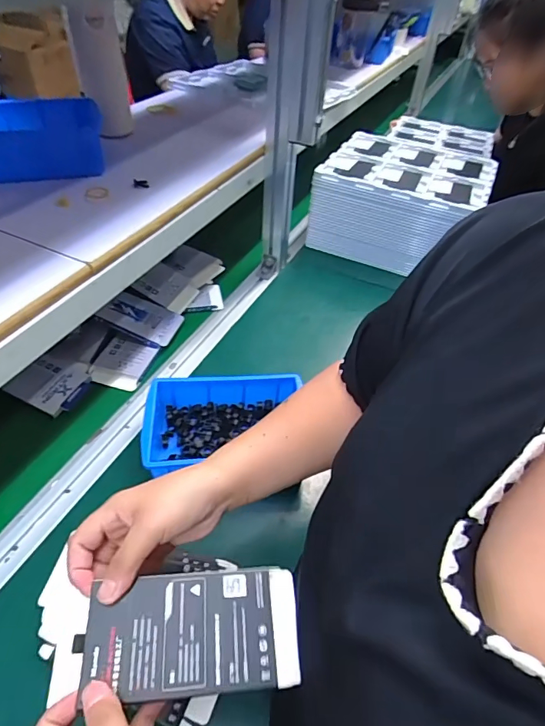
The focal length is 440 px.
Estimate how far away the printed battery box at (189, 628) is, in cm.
32.1
